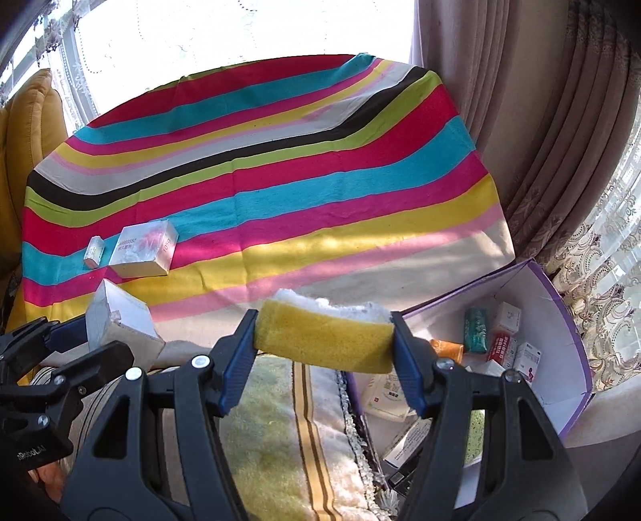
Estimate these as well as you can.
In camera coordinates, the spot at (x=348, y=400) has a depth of 18.2 centimeters.
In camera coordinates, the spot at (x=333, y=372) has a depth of 20.5 centimeters.
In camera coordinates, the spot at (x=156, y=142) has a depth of 45.8 centimeters.
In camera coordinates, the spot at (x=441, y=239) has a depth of 28.7 centimeters.
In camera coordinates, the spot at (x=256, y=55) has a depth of 47.1 centimeters.
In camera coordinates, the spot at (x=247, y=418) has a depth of 13.0 centimeters.
